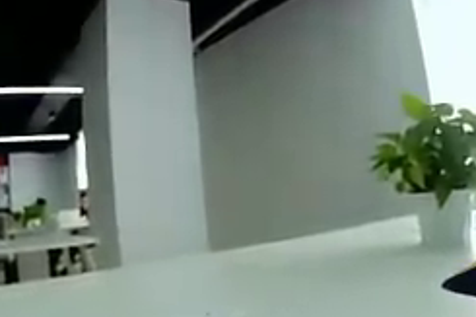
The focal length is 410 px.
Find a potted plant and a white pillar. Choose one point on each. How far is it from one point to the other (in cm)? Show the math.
Potted plant: pixel (443, 156), depth: about 82.3 cm
White pillar: pixel (133, 59), depth: about 267.6 cm
Offset in the image plane: about 144.7 cm
Depth offset = 267.6 - 82.3 = 185.3 cm
Distance = sqrt(offset in the image plane^2 + depth offset^2) = sqrt(144.7^2 + 185.3^2) = 235.1 cm
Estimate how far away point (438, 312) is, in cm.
43.3
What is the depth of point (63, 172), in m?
5.188
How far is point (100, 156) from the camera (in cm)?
274.9
